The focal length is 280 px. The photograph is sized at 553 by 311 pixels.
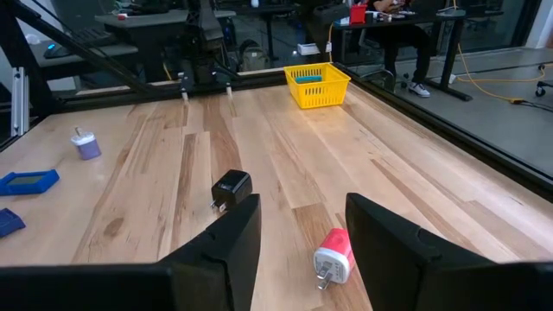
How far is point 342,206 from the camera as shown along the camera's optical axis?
322 millimetres

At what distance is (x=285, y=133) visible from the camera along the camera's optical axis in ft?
1.661

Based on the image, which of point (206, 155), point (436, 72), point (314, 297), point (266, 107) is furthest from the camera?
point (436, 72)

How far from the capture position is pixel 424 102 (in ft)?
11.075

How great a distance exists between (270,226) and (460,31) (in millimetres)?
4116

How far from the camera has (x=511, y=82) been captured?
12.037 feet

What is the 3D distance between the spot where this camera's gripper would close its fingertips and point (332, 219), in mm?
207

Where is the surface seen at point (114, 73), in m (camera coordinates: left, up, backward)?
(0.417, 0.207, -0.695)

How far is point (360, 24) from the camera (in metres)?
2.711

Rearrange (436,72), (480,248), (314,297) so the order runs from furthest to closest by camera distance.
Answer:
(436,72) → (480,248) → (314,297)

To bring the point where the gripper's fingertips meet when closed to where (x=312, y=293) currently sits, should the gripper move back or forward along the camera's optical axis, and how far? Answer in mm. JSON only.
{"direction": "forward", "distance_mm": 121}

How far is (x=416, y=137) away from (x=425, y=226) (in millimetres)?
212

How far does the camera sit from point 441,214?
29.8cm

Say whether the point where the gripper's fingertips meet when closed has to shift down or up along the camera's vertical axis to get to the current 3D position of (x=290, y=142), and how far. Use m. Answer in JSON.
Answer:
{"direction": "up", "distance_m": 0.043}

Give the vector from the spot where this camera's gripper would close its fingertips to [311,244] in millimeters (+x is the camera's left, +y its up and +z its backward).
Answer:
(-20, -68, -167)

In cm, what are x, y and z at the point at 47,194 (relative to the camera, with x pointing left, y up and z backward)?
(32.0, -5.3, -37.9)

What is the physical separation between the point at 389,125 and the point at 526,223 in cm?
26.0

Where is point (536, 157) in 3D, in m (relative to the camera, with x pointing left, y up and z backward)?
(-2.031, -0.010, -2.196)

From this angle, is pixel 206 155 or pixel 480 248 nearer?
pixel 480 248

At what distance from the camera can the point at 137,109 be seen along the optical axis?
675 mm

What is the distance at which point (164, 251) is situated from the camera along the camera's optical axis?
11.01 inches

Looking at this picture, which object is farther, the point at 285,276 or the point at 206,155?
the point at 206,155

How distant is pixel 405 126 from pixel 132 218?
451mm

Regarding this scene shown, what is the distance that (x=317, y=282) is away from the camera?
239mm

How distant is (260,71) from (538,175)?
69.1cm

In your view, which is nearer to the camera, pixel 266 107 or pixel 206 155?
pixel 206 155

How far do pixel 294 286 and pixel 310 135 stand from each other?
0.298 m
